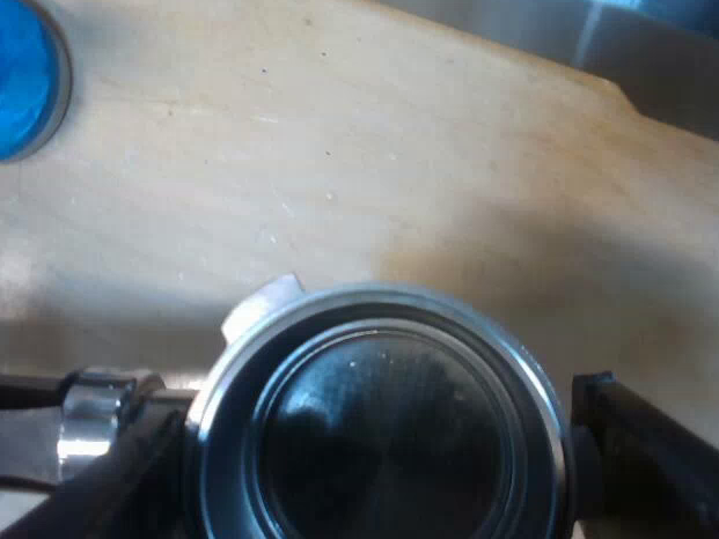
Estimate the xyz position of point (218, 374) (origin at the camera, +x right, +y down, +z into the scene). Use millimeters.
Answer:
(-21, 15, 104)

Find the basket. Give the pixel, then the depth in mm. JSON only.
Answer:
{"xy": [379, 438], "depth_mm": 115}

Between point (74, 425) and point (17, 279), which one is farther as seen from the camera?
point (17, 279)

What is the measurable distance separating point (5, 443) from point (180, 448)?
5.2cm

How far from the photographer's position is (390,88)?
196mm

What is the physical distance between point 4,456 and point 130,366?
76mm

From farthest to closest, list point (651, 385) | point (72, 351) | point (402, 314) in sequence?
point (72, 351)
point (651, 385)
point (402, 314)

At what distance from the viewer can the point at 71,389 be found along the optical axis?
13.7 cm

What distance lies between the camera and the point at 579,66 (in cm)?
18.7

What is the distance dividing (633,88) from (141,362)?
156 mm

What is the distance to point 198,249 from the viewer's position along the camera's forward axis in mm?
206

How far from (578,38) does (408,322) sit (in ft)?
0.36

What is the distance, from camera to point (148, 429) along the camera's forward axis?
0.328 ft

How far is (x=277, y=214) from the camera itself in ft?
0.66

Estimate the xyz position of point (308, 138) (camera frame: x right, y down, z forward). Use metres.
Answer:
(-0.014, -0.037, 0.200)

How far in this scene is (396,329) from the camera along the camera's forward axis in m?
0.11

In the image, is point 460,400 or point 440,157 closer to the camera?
point 460,400

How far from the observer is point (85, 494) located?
85 millimetres
